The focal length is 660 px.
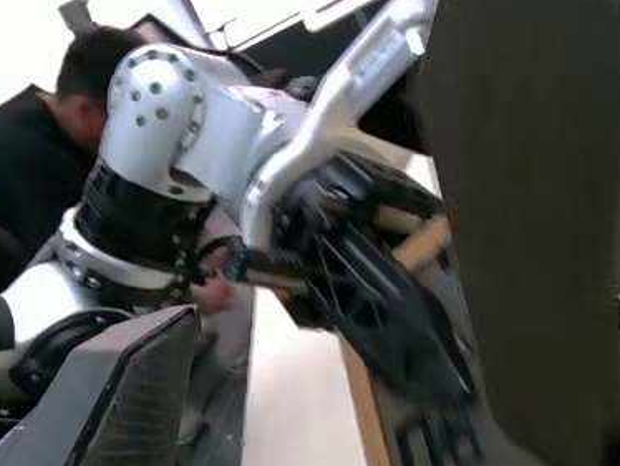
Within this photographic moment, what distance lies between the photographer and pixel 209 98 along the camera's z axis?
29.3 cm

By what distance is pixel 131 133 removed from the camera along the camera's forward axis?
0.31 metres

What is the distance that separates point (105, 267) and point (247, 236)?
5.30 inches

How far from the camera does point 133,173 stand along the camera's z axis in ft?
1.04

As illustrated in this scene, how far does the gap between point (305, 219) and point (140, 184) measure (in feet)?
0.42

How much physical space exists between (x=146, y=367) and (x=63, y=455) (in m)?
0.02

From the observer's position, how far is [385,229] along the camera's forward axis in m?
0.23

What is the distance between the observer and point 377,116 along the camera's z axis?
0.22 metres

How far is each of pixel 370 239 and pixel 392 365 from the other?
3.9 cm

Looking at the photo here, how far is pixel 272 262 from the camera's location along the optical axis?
0.739ft

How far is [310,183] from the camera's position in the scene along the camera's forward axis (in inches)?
8.89

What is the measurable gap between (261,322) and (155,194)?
15.6 cm

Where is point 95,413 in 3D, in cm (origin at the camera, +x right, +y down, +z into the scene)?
(-2.2, 1.9, 6.8)

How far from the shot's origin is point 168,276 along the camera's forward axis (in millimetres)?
360

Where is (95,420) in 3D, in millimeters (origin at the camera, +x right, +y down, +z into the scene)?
(-22, 19, 68)

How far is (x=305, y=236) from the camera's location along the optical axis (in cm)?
21.9

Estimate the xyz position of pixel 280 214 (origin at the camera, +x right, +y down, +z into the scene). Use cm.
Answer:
(-1.0, -0.6, 23.1)
